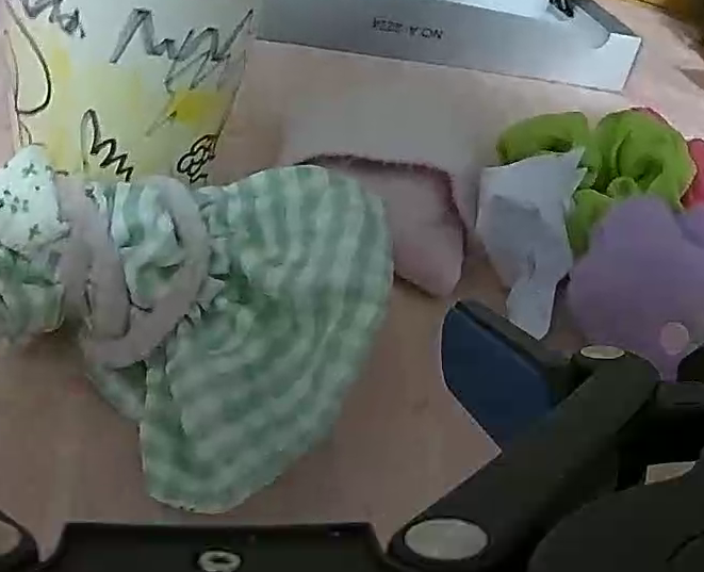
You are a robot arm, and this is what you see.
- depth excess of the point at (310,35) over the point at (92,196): 8.0 inches.
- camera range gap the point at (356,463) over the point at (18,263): 1.3 inches.
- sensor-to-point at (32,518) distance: 5.8 inches.
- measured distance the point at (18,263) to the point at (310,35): 9.4 inches.
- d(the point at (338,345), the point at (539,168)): 3.6 inches.
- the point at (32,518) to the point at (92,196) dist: 2.7 inches.
